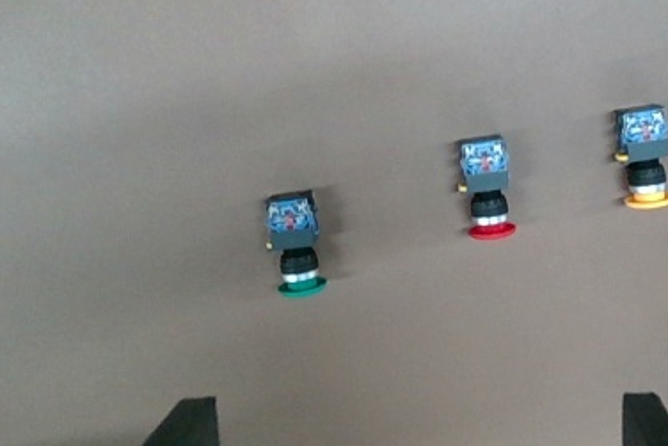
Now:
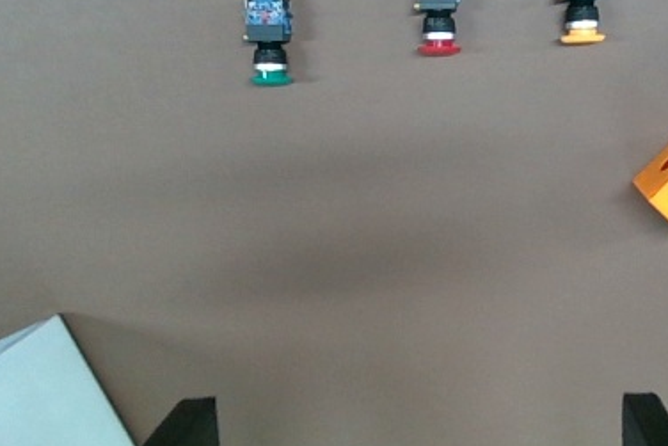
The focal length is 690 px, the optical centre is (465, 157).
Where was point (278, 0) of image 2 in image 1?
[302, 201]
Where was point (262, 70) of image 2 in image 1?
[292, 281]
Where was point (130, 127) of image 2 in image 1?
[141, 351]
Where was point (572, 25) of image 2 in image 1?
[638, 190]
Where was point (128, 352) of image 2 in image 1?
out of view
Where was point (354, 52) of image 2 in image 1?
[392, 240]
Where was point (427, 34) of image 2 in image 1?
[477, 218]
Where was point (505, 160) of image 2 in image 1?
[572, 333]
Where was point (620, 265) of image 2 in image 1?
out of view
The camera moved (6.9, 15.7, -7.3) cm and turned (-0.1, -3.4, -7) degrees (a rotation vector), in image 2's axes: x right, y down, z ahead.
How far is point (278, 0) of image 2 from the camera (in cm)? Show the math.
Same point in image 1: (302, 201)
Lens distortion: small
Corrected for the turn = (302, 201) rotated by (0.1, 3.4, 7) degrees = (341, 182)
Parallax in y = 182 - 0 = 182 px
Pixels from centre = 182 - 157 = 25 px
Depth = (focal length * move down - pixels from centre * move ahead) / parallax = (690 * 15.7 - 25 * (-7.3)) / 182 = (10833 - (-182.5)) / 182 = 11015.5 / 182 = 60.5 cm
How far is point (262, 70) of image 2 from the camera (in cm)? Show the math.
Same point in image 1: (292, 281)
Lens distortion: small
Corrected for the turn = (292, 281) rotated by (0.1, 3.4, 7) degrees = (321, 259)
Parallax in y = 259 - 70 = 189 px
Pixels from centre = 259 - 157 = 102 px
Depth = (focal length * move down - pixels from centre * move ahead) / parallax = (690 * 15.7 - 102 * (-7.3)) / 189 = (10833 - (-744.6)) / 189 = 11577.6 / 189 = 61.3 cm
